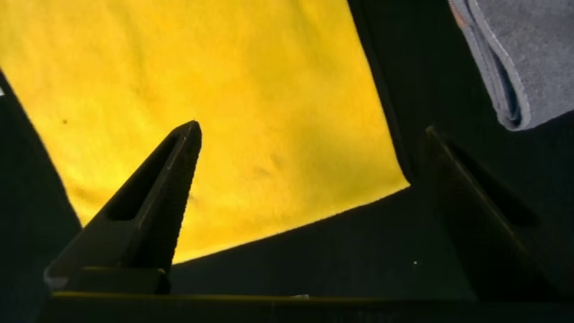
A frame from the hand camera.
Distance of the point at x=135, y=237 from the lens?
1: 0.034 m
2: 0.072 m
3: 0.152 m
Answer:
2
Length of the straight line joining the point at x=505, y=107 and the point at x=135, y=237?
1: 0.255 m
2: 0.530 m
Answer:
1
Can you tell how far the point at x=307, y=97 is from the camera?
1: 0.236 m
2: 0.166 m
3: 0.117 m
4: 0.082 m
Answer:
1
